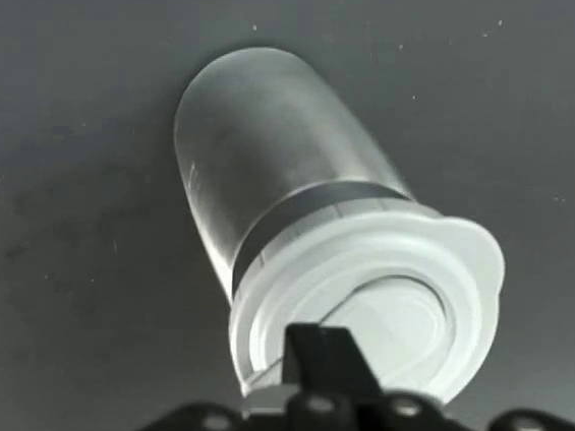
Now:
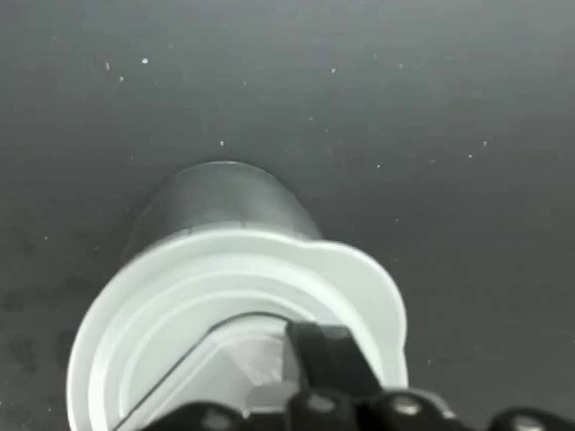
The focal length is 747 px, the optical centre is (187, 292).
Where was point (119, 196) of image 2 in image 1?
[154, 83]
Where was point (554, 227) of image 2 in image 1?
[553, 101]
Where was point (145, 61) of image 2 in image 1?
out of view
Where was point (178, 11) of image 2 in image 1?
out of view
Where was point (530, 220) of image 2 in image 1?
[533, 95]
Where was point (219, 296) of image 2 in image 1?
[364, 264]
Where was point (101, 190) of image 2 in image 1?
[136, 78]
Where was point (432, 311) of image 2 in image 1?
[438, 181]
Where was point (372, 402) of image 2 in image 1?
on the gripper
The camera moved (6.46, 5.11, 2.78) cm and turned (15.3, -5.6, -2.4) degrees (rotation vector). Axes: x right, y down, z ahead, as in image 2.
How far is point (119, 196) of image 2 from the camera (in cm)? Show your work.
Same point in image 1: (154, 83)
Lens distortion: small
Corrected for the turn = (154, 83) rotated by (-15.3, 5.6, 2.4) degrees = (232, 288)
Disparity in x = 232 - 119 = 113 px
Pixels from centre = 232 - 187 = 45 px
Depth = (focal length · move right - pixels from centre · move ahead) / disparity = (747 · 6.46 - 45 · 2.78) / 113 = (4825.62 - 125.1) / 113 = 4700.52 / 113 = 41.6 cm
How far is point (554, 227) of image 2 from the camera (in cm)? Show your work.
Same point in image 1: (553, 101)
Lens distortion: small
Corrected for the turn = (553, 101) rotated by (-15.3, 5.6, 2.4) degrees = (640, 317)
Disparity in y = 317 - 227 = 90 px
Pixels from centre = 317 - 292 = 25 px
Depth = (focal length · move down - pixels from centre · move ahead) / disparity = (747 · 5.11 - 25 · 2.78) / 90 = (3817.17 - 69.5) / 90 = 3747.67 / 90 = 41.6 cm
